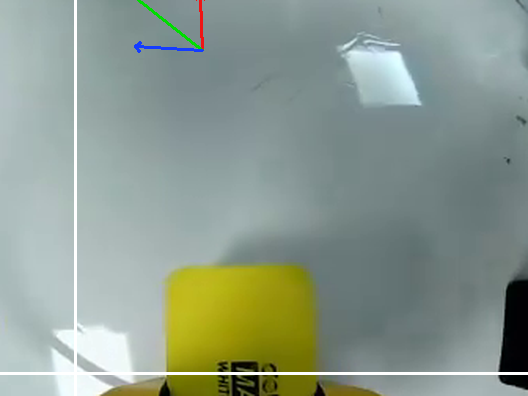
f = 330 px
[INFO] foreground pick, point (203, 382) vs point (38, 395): Point (203, 382).
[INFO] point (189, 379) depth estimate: 9 centimetres.
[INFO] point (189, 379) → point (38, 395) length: 12 centimetres.
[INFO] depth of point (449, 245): 18 centimetres.
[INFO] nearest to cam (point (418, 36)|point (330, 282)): Point (330, 282).
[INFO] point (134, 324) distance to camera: 15 centimetres.
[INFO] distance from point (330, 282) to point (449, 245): 8 centimetres.
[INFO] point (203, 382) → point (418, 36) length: 27 centimetres.
